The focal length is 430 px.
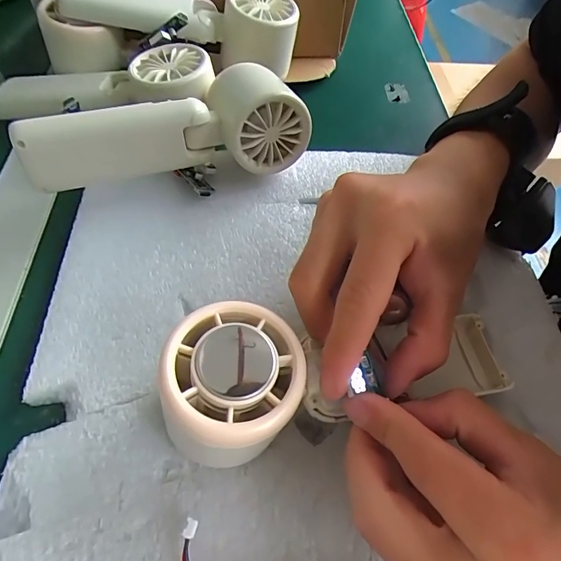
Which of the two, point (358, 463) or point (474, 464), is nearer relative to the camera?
point (474, 464)

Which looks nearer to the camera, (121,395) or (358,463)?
(358,463)

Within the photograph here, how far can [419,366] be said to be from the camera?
174 millimetres

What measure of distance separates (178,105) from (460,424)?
0.728ft

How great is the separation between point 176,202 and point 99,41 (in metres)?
0.147

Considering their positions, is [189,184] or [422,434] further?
[189,184]

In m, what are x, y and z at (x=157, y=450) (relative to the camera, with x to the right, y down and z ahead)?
(-0.055, 0.076, 0.197)

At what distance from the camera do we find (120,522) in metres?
0.182

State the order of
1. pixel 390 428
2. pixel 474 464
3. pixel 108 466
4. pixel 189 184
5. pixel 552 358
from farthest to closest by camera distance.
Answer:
1. pixel 189 184
2. pixel 552 358
3. pixel 108 466
4. pixel 390 428
5. pixel 474 464

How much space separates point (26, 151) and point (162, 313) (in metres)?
0.113

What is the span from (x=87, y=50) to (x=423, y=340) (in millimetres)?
316

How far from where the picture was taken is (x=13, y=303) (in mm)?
247

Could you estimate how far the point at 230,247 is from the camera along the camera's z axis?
26.1 cm

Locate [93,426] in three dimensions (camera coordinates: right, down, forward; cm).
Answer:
(-8.4, 6.5, 20.0)

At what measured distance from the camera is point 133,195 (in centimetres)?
27.3

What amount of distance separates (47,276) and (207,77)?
0.158 m

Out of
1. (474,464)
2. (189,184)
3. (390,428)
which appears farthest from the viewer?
(189,184)

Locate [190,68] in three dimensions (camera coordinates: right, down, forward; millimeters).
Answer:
(-58, -136, 274)

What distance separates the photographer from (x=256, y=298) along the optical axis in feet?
0.800

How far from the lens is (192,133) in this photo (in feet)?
0.849

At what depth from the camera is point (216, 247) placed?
10.24 inches

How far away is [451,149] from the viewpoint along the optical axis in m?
0.236

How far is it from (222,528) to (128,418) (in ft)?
0.210
